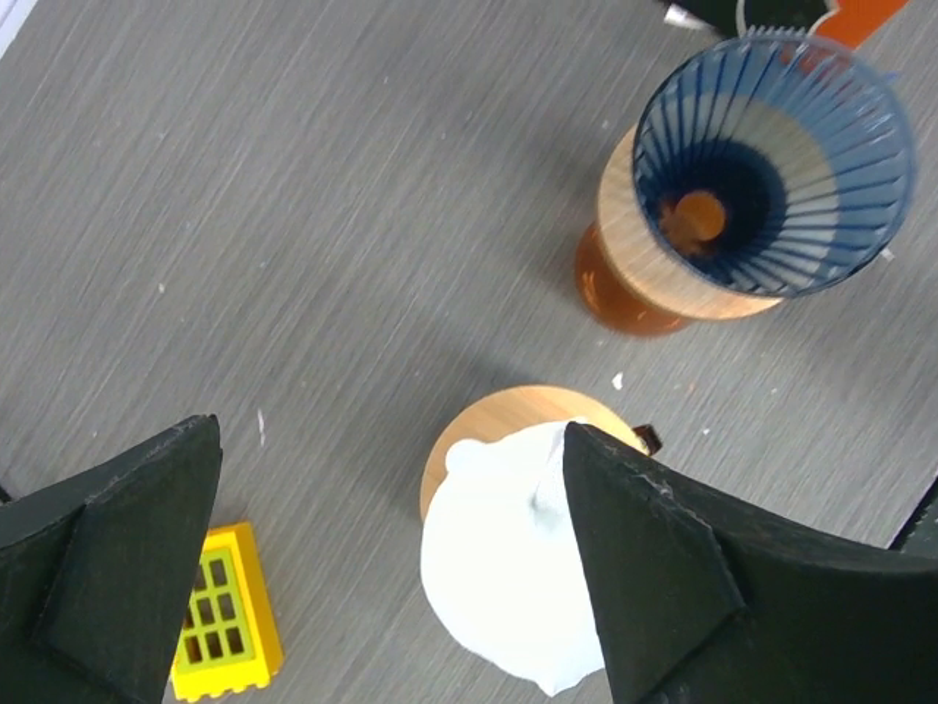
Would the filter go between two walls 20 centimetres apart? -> yes
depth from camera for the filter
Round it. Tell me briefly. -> Maybe 26 centimetres.
